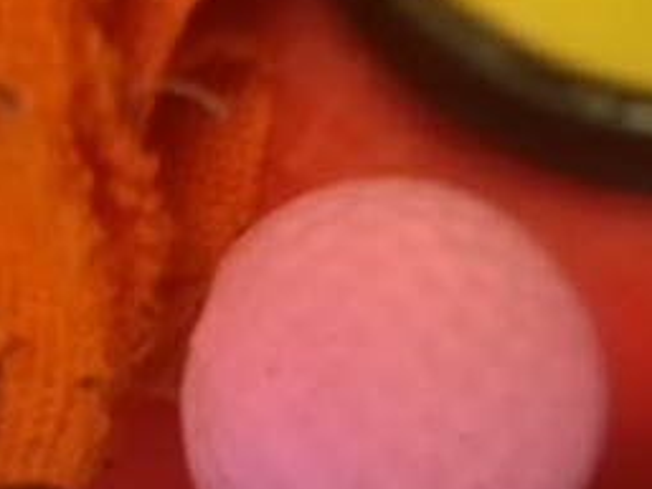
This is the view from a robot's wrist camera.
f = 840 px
Does this frame include the small pink dimpled ball? Write 1 for yes and 0 for no. Answer: 1
please estimate depth for point (630, 29)
[mm] Roughly is fine. Say it as you would aloud. Answer: Sixty-four millimetres.
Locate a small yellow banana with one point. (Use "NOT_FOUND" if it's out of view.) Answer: NOT_FOUND
